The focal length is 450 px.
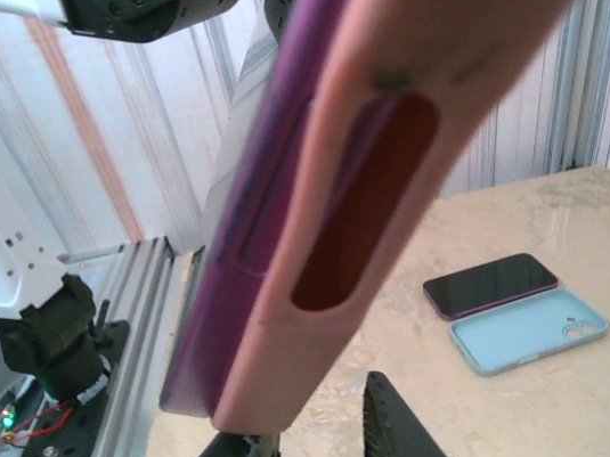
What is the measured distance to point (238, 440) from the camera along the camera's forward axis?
0.076 metres

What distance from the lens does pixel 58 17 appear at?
0.717 ft

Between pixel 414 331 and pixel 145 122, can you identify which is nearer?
pixel 414 331

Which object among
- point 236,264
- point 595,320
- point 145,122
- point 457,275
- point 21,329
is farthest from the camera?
point 145,122

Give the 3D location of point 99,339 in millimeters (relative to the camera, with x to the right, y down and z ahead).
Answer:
(-257, 139, 567)

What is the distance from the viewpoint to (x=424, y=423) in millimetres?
401

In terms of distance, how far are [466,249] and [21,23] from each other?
66.7 cm

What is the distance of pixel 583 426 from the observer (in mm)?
370

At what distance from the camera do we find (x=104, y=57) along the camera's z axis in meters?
0.641

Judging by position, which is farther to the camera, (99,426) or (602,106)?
(602,106)

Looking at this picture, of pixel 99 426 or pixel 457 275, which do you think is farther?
pixel 457 275

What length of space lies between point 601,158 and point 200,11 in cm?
74.4

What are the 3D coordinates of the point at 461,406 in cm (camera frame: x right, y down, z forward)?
(14.6, 16.7, 40.9)

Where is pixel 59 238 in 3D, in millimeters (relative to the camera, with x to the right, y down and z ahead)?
(-418, 18, 778)

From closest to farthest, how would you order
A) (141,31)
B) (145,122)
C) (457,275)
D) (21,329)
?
(141,31)
(21,329)
(457,275)
(145,122)

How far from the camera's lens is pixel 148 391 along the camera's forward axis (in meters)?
0.498

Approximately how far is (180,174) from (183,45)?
199 millimetres

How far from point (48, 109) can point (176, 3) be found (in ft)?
1.880

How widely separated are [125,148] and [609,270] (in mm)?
692

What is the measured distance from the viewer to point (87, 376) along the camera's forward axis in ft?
1.585

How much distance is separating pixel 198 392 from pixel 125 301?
2.065 ft

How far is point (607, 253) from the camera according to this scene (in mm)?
547

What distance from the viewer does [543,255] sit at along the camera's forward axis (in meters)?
0.566
